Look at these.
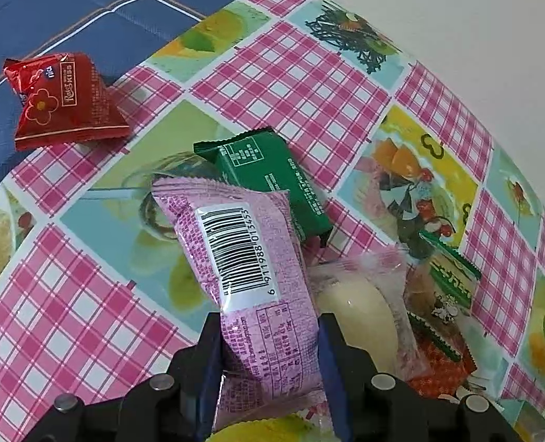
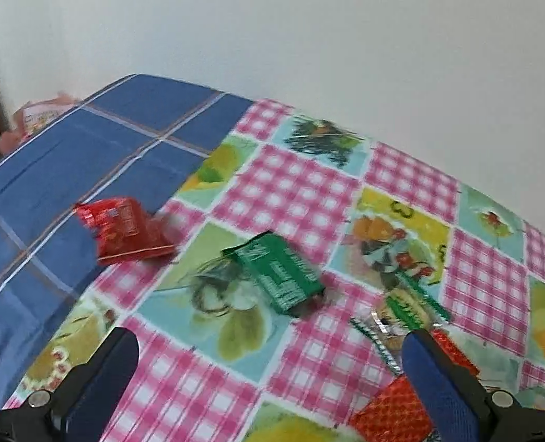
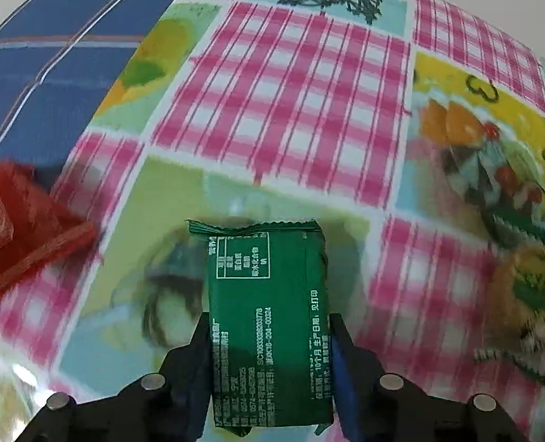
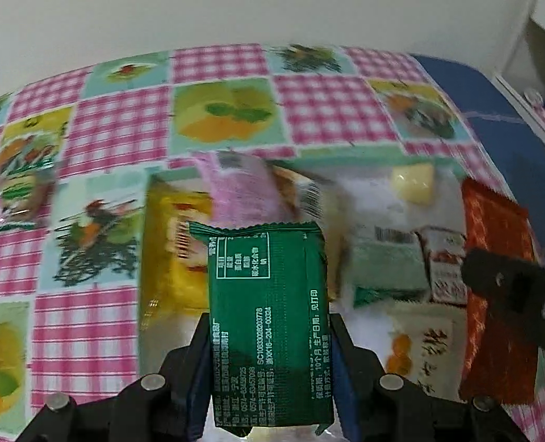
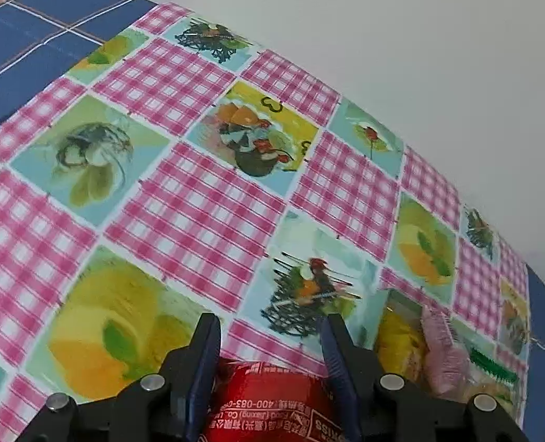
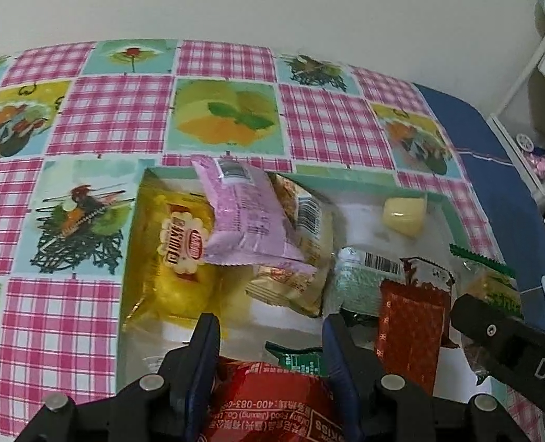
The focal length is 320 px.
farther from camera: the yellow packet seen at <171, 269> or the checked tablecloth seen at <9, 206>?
checked tablecloth

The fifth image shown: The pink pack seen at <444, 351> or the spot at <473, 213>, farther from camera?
spot at <473, 213>

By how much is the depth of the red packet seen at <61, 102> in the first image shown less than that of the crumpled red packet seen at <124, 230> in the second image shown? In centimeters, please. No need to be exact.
11

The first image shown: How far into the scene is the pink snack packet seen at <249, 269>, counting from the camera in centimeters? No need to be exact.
11

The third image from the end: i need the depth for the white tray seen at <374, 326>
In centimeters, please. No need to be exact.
20

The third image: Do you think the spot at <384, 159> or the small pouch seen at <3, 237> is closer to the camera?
small pouch seen at <3, 237>

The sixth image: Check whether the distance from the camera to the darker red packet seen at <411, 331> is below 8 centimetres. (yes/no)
no

